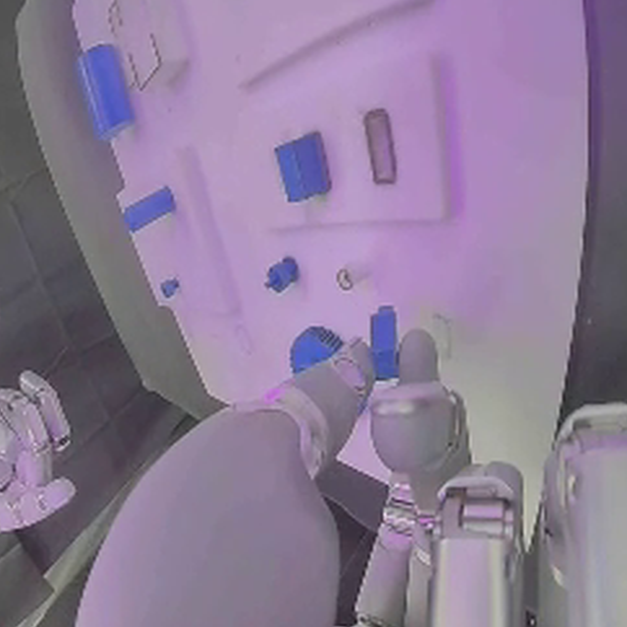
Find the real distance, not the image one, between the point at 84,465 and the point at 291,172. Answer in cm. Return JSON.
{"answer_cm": 134.5}
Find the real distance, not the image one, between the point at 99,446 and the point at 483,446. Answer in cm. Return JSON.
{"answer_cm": 137.9}
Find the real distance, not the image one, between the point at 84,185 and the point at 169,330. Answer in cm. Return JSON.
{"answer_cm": 23.1}
